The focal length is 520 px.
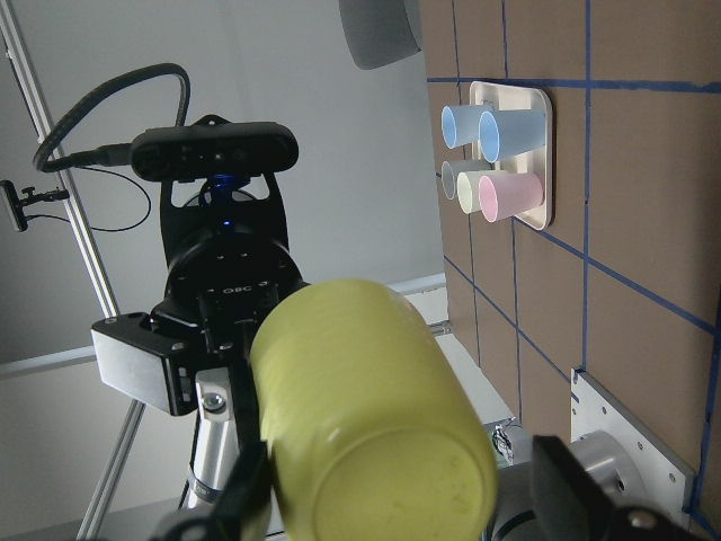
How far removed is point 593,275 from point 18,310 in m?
2.395

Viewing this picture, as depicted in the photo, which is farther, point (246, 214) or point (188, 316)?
point (246, 214)

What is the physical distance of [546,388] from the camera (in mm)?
973

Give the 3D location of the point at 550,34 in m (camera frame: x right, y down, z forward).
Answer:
(0.259, -0.327, 0.723)

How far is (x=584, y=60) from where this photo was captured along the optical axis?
0.660 metres

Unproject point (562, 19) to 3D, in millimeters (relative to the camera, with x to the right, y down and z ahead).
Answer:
(263, -330, 687)

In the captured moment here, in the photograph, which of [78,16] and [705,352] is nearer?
[705,352]

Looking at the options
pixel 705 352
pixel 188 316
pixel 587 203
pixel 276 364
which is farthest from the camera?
pixel 587 203

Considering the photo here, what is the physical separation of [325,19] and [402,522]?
85.09 inches

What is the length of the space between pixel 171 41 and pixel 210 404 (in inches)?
83.52

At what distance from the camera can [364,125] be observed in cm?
219.3

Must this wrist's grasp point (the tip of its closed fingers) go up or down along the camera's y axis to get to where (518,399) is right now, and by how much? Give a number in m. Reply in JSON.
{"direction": "down", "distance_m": 0.221}

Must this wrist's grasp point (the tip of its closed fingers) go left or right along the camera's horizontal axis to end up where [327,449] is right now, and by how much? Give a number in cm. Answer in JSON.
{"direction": "left", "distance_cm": 2.0}

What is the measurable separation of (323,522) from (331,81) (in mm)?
2149

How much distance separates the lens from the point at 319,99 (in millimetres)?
2134

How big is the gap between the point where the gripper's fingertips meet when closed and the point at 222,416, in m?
0.090

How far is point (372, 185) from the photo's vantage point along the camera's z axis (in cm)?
229.6

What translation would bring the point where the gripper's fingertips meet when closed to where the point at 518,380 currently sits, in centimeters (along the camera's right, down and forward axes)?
(31.8, 17.5, 95.0)

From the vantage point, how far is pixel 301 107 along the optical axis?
7.016 feet

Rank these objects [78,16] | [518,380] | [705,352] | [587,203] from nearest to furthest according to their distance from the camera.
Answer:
1. [705,352]
2. [587,203]
3. [518,380]
4. [78,16]

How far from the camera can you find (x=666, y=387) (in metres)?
0.628

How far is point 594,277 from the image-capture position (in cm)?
74.1

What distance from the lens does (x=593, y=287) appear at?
2.450 feet

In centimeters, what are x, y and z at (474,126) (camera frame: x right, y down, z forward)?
(19.8, -25.4, 92.5)

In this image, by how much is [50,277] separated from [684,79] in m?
2.405

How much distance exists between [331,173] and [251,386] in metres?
2.107

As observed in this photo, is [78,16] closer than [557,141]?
No
